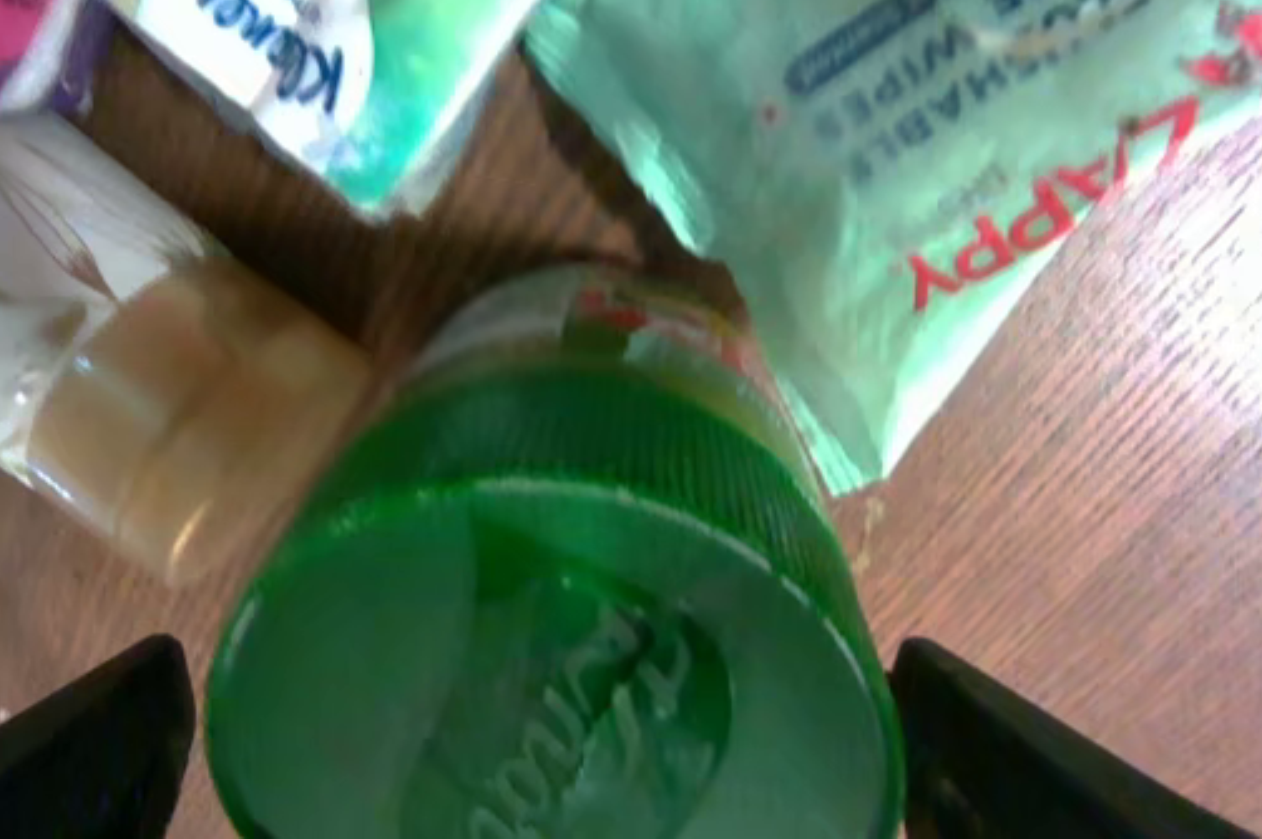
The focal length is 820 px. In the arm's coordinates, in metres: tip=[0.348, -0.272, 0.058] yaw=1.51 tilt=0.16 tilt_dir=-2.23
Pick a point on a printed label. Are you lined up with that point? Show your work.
Printed label: pixel (252, 1)
Spot straight below the gripper: (574, 459)
Gap right in the picture ≈ -0.043 m
Gap up in the picture ≈ 0.077 m
Picture right, in the arm's axes = (cos(yaw), sin(yaw)) = (cos(1.51), sin(1.51)) = (0.061, 0.998)
Picture up, in the arm's axes = (-sin(yaw), cos(yaw)) = (-0.998, 0.061)
Move = gap right * picture right + gap up * picture up = -0.043 * (0.061, 0.998) + 0.077 * (-0.998, 0.061) = (-0.079, -0.038) m
Goal = tip + move = (0.348, -0.272) + (-0.079, -0.038) = (0.269, -0.310) m
Length of the move = sqrt((-0.079)^2 + (-0.038)^2) = 0.088 m
Lined up (within 0.02 m)? 0.088 >= 0.02, so no
